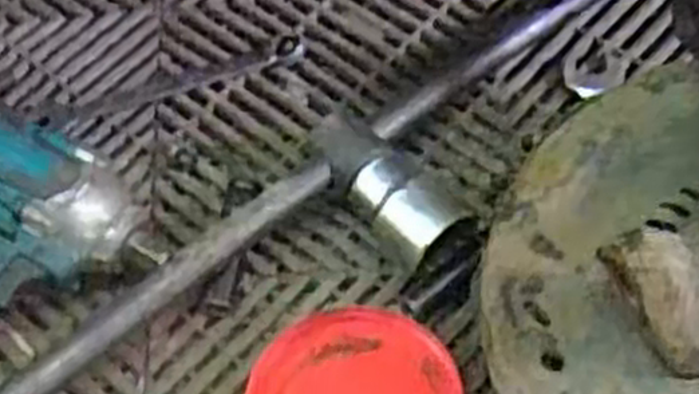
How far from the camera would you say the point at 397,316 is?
0.535 metres

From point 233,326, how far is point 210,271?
0.115 ft

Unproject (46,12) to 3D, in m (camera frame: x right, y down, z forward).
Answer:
(-0.191, -0.116, 0.667)

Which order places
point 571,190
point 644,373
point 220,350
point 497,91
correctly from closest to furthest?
point 644,373
point 571,190
point 220,350
point 497,91

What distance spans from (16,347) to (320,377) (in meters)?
0.157

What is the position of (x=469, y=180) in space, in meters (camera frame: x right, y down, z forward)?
(0.064, -0.009, 0.581)

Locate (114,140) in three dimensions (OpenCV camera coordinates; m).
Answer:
(-0.134, -0.032, 0.607)

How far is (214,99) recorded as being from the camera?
62.2cm

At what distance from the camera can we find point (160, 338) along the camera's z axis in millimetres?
546

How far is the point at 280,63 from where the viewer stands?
0.628m

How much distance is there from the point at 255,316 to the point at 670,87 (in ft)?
0.764

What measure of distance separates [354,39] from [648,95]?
7.38 inches

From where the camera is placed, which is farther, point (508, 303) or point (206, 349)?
point (206, 349)

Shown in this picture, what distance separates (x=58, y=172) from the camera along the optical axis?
52.6cm

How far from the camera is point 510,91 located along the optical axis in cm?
61.3

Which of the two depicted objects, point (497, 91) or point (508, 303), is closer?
point (508, 303)

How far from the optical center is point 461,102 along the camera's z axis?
2.002 ft

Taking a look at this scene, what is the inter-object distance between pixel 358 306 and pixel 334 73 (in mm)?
151

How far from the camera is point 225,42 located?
2.108 ft

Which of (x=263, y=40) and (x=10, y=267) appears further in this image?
(x=263, y=40)

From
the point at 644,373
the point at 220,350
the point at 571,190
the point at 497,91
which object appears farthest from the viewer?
the point at 497,91

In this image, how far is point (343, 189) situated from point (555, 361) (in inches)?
6.16

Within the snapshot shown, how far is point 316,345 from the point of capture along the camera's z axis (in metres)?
0.528
